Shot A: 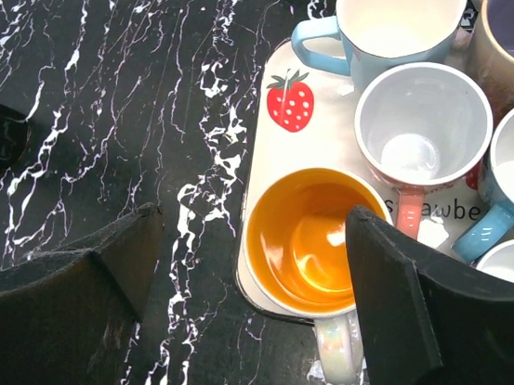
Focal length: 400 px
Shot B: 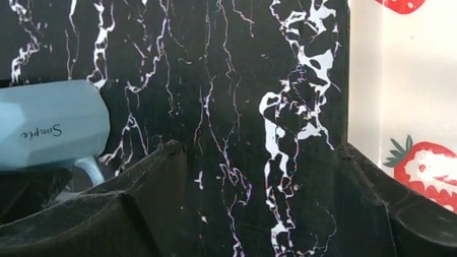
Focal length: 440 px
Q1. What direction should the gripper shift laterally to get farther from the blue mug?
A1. Right

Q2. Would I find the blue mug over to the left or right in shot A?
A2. Right

